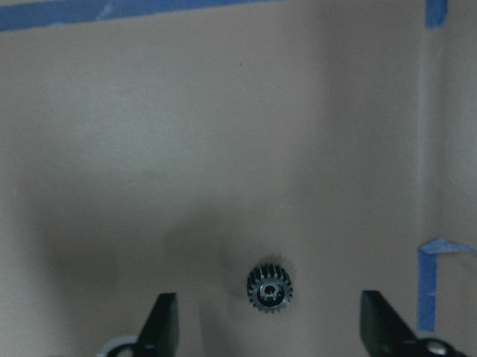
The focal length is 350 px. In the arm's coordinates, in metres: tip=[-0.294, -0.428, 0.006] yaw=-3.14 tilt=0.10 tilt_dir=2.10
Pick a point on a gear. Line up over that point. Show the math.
Gear: pixel (269, 284)
Where the gripper would land: (265, 294)
Offset right in the image: about 0.002 m
Offset up in the image: about 0.006 m
Image right, in the arm's axes = (cos(yaw), sin(yaw)) = (cos(-3.14), sin(-3.14)) = (-1.000, -0.002)
Image up, in the arm's axes = (-sin(yaw), cos(yaw)) = (0.002, -1.000)
Move = offset right * image right + offset up * image up = 0.002 * (-1.000, -0.002) + 0.006 * (0.002, -1.000) = (-0.002, -0.006) m
Target = tip + move = (-0.294, -0.428) + (-0.002, -0.006) = (-0.296, -0.434) m
Length of the move = sqrt((-0.002)^2 + (-0.006)^2) = 0.006 m
Lined up already (within 0.02 m)? 0.006 < 0.02, so yes
